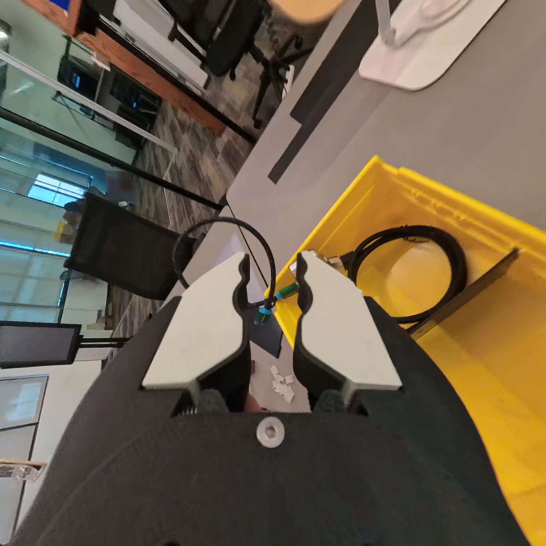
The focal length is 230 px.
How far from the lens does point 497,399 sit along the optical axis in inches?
8.30

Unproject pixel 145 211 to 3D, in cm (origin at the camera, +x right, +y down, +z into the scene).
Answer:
(-240.5, -116.4, 432.9)

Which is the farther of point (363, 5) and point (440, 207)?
point (363, 5)

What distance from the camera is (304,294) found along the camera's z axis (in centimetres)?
9.8

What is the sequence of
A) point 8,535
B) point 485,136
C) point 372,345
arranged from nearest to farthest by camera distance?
point 372,345 → point 485,136 → point 8,535

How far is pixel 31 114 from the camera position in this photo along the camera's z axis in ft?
13.452

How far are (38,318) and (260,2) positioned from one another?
18.191 ft

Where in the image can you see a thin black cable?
(236, 223)

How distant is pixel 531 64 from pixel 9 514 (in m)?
5.200

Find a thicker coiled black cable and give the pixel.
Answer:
(455, 266)

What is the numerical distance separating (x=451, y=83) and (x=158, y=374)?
1.455ft

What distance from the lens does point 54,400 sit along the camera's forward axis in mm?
3583

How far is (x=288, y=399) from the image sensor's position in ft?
1.281

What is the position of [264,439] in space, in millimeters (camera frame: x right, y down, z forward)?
(-2, 36, 50)

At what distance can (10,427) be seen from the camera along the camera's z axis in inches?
123.87

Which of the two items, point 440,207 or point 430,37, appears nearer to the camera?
point 440,207

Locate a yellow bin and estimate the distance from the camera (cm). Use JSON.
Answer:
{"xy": [384, 183], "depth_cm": 26.0}

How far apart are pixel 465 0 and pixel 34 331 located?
5.679 feet

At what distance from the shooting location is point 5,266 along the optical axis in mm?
4317

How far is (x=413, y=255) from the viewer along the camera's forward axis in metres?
0.286
